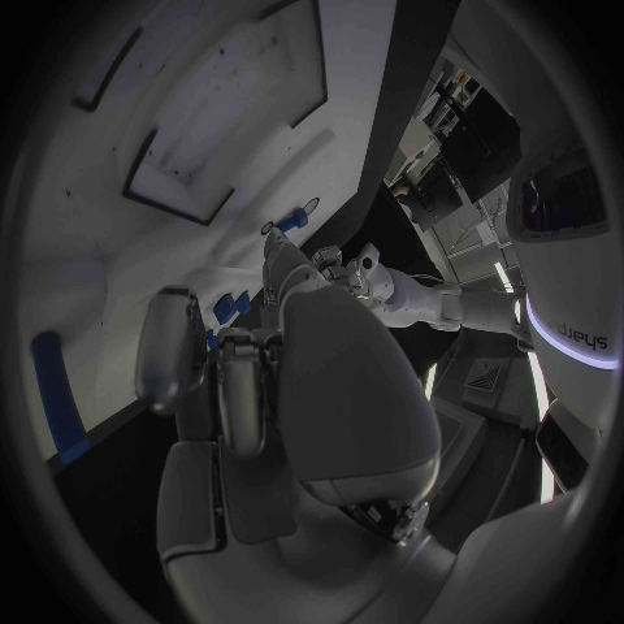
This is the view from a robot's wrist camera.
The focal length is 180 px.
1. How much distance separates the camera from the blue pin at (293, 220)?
145mm
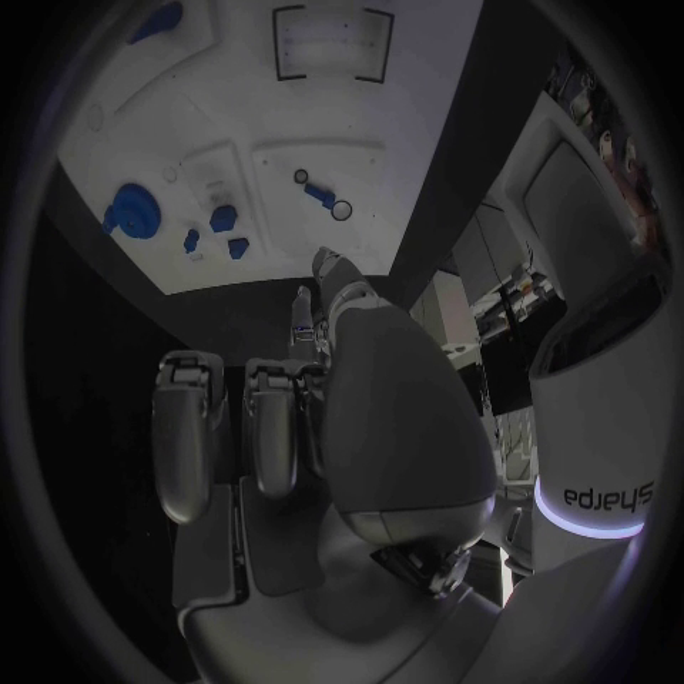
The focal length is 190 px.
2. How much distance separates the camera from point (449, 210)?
188mm
